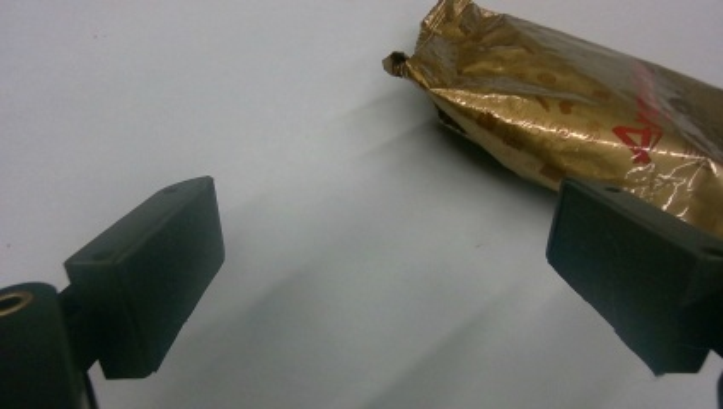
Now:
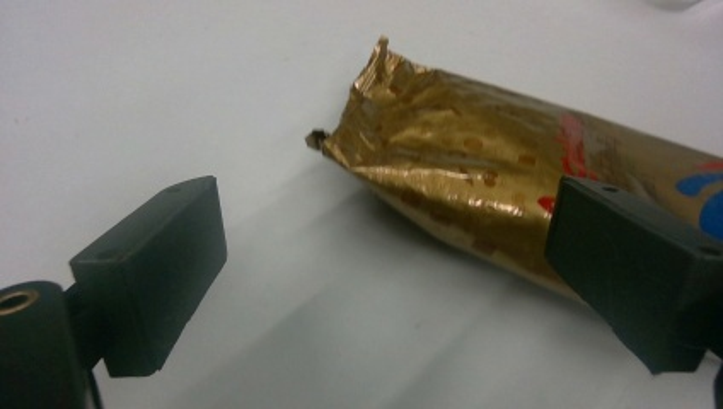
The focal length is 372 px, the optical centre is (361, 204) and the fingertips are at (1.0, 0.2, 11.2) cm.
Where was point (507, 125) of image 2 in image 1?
[579, 65]
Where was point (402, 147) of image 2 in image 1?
[476, 77]
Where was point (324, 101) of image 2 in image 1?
[387, 40]
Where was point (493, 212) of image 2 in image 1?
[567, 137]
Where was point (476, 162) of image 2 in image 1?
[551, 93]
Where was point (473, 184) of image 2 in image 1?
[549, 111]
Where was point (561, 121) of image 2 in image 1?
[632, 68]
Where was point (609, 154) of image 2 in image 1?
[680, 100]
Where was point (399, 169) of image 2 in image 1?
[477, 93]
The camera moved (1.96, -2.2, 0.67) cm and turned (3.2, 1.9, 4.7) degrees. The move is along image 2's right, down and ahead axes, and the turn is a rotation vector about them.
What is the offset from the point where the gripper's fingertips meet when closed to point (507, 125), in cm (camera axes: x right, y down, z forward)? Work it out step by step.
In image 1: (579, 65)
Lens distortion: small
Without the rotation = (579, 65) rotated by (-3.2, -1.9, -4.7) degrees = (548, 74)
Shift in y = 74 − 125 = -51 px
Pixels from centre = 74 − 204 = -130 px
Depth = (focal length × move down − pixels from centre × move ahead) ÷ shift = (372 × (-2.2) − (-130) × 0.67) ÷ (-51) = (-818.4 − (-87.1)) ÷ (-51) = -731.3 ÷ (-51) = 14.3 cm
Right of the camera = (x − centre x) × depth ÷ focal length = (507 − 361) × 14.3 ÷ 372 = 5.6 cm
Down from the camera = (y − centre y) × depth ÷ focal length = (125 − 204) × 14.3 ÷ 372 = -3.0 cm
From the fingertips = (right, down, depth) − fingertips = (5.6, -3.0, 14.3) − (1.0, 0.2, 11.2) = (4.6, -3.2, 3.1) cm
Is that point where the fingertips would close? no
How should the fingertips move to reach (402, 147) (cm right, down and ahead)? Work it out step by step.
In image 1: (476, 77)
Lens distortion: small
Without the rotation = (476, 77) rotated by (-3.2, -1.9, -4.7) degrees = (451, 93)
Shift in y = 93 − 147 = -54 px
Pixels from centre = 93 − 204 = -111 px
Depth = (focal length × move down − pixels from centre × move ahead) ÷ shift = (372 × (-2.2) − (-111) × 0.67) ÷ (-54) = (-818.4 − (-74.37)) ÷ (-54) = -744.03 ÷ (-54) = 13.8 cm
Right of the camera = (x − centre x) × depth ÷ focal length = (402 − 361) × 13.8 ÷ 372 = 1.5 cm
Down from the camera = (y − centre y) × depth ÷ focal length = (147 − 204) × 13.8 ÷ 372 = -2.1 cm
From the fingertips = (right, down, depth) − fingertips = (1.5, -2.1, 13.8) − (1.0, 0.2, 11.2) = (0.5, -2.3, 2.6) cm
Is that point where the fingertips would close? no
